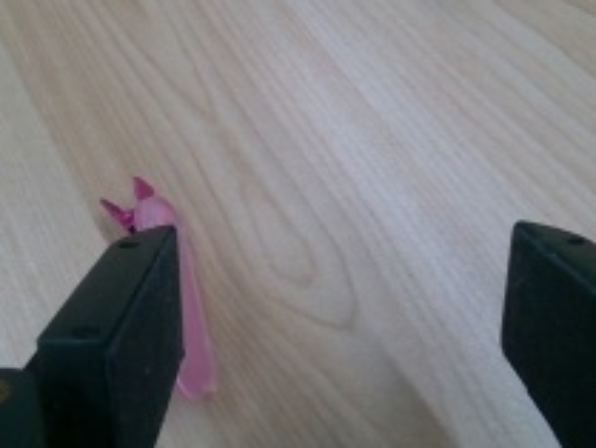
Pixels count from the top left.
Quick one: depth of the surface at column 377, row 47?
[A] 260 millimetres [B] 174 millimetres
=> B
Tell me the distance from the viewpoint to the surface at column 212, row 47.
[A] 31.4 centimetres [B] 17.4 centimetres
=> B
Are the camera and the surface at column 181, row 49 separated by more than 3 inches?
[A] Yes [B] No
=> A
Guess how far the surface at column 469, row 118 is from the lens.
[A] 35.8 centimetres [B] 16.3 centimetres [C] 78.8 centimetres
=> B
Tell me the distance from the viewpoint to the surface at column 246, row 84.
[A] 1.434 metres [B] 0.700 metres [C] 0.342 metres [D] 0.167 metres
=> D
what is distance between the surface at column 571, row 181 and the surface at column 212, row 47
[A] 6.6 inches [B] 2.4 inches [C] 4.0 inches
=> C
